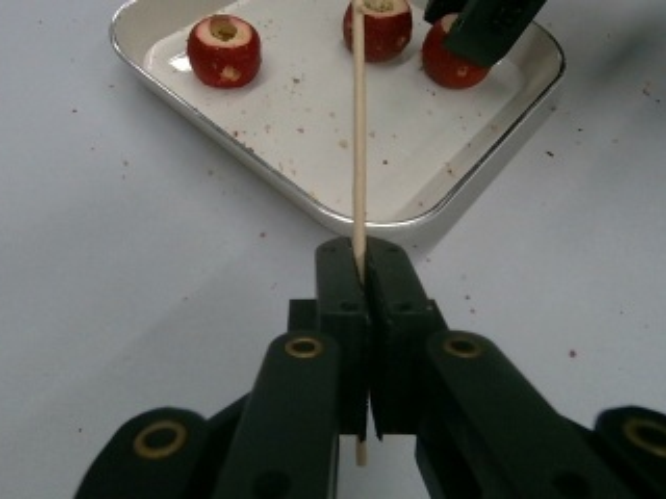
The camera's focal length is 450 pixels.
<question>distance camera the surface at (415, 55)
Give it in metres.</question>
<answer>The camera is 0.211m from the surface at (415, 55).</answer>
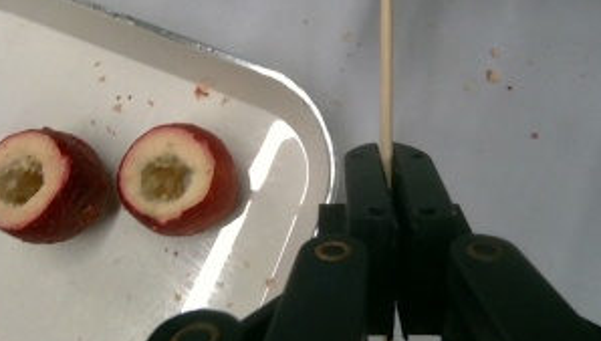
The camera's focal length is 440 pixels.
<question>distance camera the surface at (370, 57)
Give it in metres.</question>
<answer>The camera is 0.139m from the surface at (370, 57).</answer>
